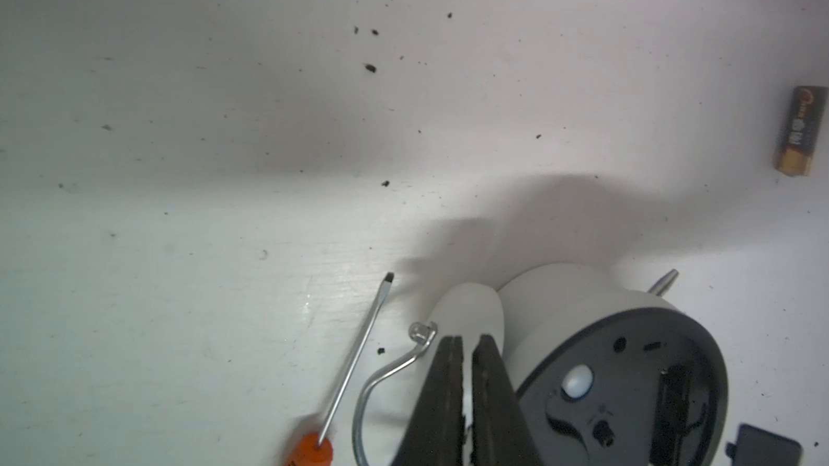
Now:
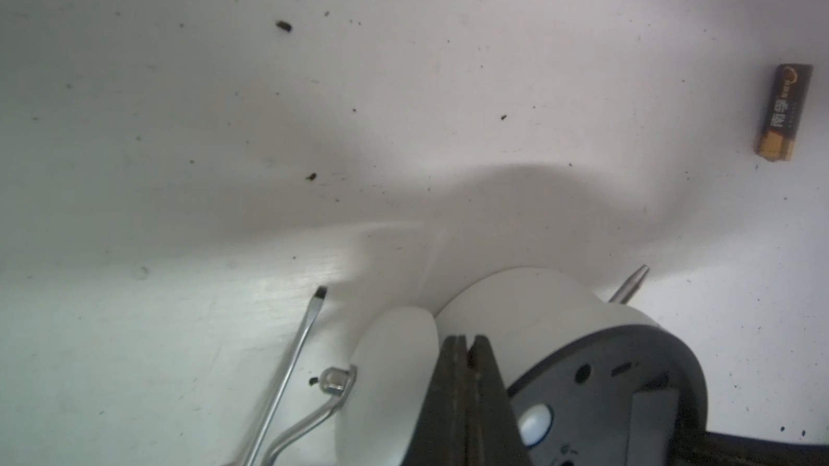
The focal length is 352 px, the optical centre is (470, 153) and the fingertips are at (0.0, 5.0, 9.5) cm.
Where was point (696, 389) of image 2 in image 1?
[718, 378]
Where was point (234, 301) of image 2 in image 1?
[325, 280]
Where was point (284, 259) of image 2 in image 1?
[363, 249]
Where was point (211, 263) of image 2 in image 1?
[311, 250]
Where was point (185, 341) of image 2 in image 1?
[289, 310]
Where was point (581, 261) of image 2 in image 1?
[610, 262]
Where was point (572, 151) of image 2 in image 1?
[598, 165]
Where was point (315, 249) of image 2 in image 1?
[386, 242]
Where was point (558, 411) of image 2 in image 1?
[598, 373]
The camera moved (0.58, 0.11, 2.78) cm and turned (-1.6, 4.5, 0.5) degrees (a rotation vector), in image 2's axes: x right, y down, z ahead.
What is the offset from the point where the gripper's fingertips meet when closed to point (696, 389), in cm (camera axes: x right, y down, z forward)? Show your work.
In image 1: (718, 378)
Lens distortion: small
Without the rotation = (718, 378) rotated by (1.6, -4.5, -0.5) degrees = (677, 352)
Shift in y = 352 - 389 = -37 px
Pixels from centre = 352 - 153 = 199 px
Depth = (focal length * move down - pixels from centre * move ahead) / shift = (352 * 0.11 - 199 * 2.78) / (-37) = (38.72 - 553.22) / (-37) = -514.5 / (-37) = 13.9 cm
Right of the camera: about 9.0 cm
Down from the camera: about 8.8 cm
From the fingertips = (right, down, depth) - fingertips = (9.0, 8.8, 13.9) - (0.0, 5.0, 9.5) = (9.0, 3.8, 4.4) cm
Between the fingers? no
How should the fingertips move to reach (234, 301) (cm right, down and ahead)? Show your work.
In image 1: (325, 280)
Lens distortion: small
Without the rotation = (325, 280) rotated by (1.6, -4.5, -0.5) degrees = (294, 275)
Shift in x = 294 - 234 = 60 px
Pixels from centre = 294 - 470 = -176 px
Depth = (focal length * move right - pixels from centre * move ahead) / shift = (352 * 0.58 - (-176) * 2.78) / 60 = (204.16 - (-489.28)) / 60 = 693.44 / 60 = 11.6 cm
Right of the camera: about -7.8 cm
Down from the camera: about 4.6 cm
From the fingertips = (right, down, depth) - fingertips = (-7.8, 4.6, 11.6) - (0.0, 5.0, 9.5) = (-7.8, -0.4, 2.1) cm
Between the fingers? no
